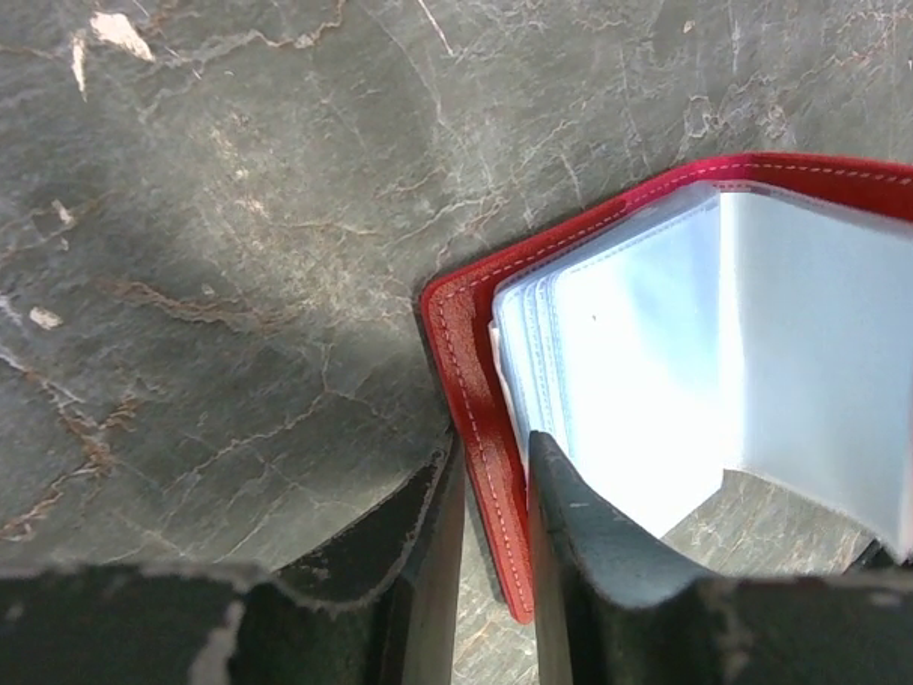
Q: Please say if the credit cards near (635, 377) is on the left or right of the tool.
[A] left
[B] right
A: [B] right
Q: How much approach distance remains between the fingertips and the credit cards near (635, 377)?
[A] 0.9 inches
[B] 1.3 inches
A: [A] 0.9 inches
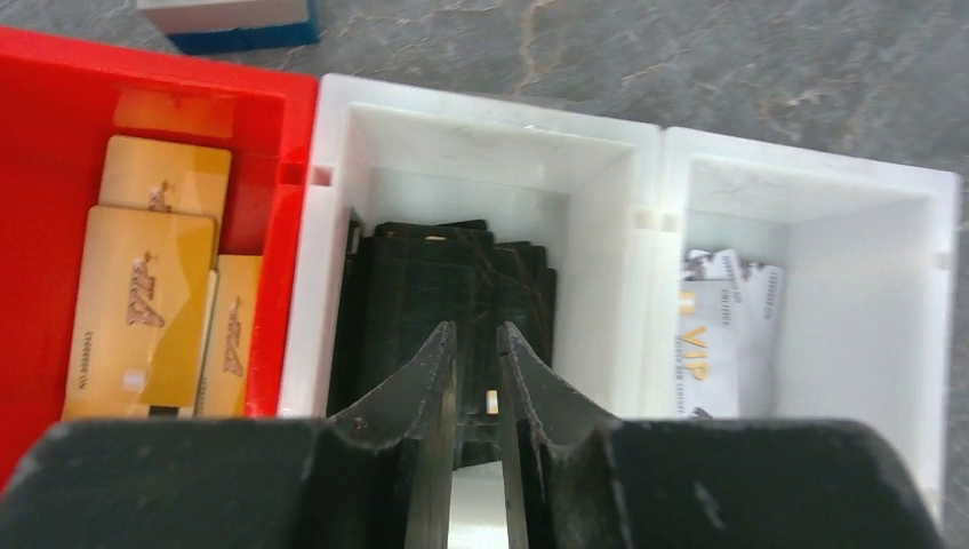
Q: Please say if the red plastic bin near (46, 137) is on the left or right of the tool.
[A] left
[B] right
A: [A] left
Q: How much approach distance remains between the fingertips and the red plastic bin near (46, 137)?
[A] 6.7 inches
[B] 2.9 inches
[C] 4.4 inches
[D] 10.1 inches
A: [B] 2.9 inches
